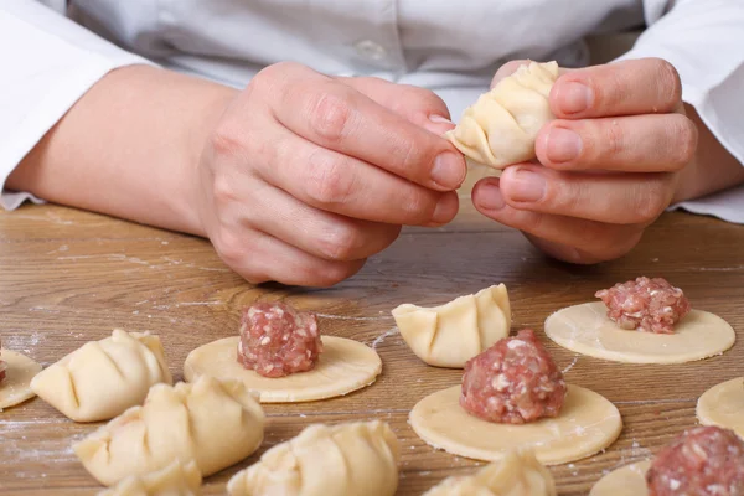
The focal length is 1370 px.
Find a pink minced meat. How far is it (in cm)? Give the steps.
Location: (513, 382)
Edge pixels: (463, 389), (562, 375)
Span in the image = √((562 − 463)² + (389 − 375)²) = 100 px
Actual span ≈ 4.1 cm
Distance from the camera = focal length × actual span / span in the image = 1370 × 4.1 / 100 = 56.2 cm
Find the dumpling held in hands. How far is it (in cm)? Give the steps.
Location: (507, 118)
Edge pixels: (470, 159), (557, 63)
Span in the image = √((557 − 470)² + (159 − 63)²) = 130 px
Actual span ≈ 5.8 cm
Distance from the camera = focal length × actual span / span in the image = 1370 × 5.8 / 130 = 61.1 cm
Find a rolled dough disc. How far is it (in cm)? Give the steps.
Location: (499, 439)
Edge pixels: (412, 427), (620, 429)
Span in the image = √((620 − 412)² + (429 − 427)²) = 208 px
Actual span ≈ 8.4 cm
Distance from the camera = focal length × actual span / span in the image = 1370 × 8.4 / 208 = 55.3 cm
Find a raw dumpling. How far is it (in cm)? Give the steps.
Location: (177, 430)
Edge pixels: (78, 455), (262, 411)
Span in the image = √((262 − 78)² + (455 − 411)²) = 189 px
Actual span ≈ 7.3 cm
Distance from the camera = focal length × actual span / span in the image = 1370 × 7.3 / 189 = 52.9 cm
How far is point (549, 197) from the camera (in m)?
0.627
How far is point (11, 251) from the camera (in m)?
0.769
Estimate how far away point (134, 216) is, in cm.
81.6
